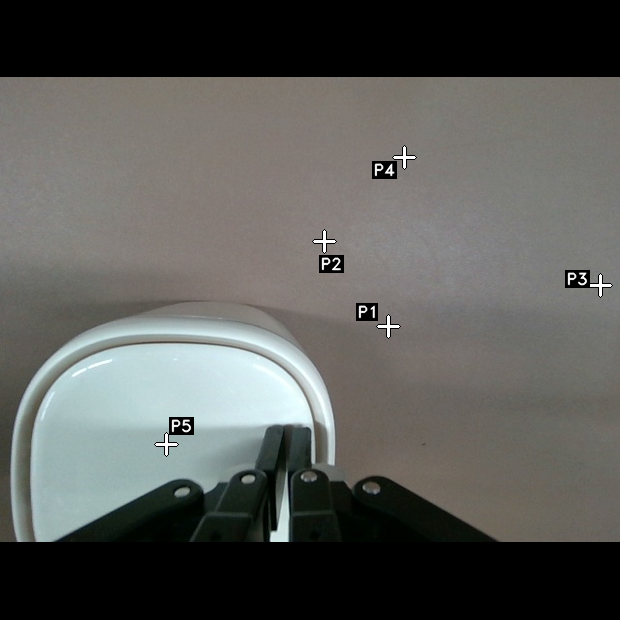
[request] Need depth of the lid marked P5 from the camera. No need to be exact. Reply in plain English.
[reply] The depth is 6 inches.
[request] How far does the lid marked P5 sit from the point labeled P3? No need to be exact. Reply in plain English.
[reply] Roughly 14 inches in a straight line.
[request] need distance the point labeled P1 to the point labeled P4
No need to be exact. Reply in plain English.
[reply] Close to 5 inches.
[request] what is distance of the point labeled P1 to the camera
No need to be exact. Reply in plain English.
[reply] 12 inches from the camera.
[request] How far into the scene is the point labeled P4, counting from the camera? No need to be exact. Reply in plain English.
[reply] Somewhere near 11 inches.
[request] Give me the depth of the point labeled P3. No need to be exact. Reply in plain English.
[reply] Close to 13 inches.
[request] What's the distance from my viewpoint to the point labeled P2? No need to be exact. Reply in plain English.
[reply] The point labeled P2 sits about 11 inches away.
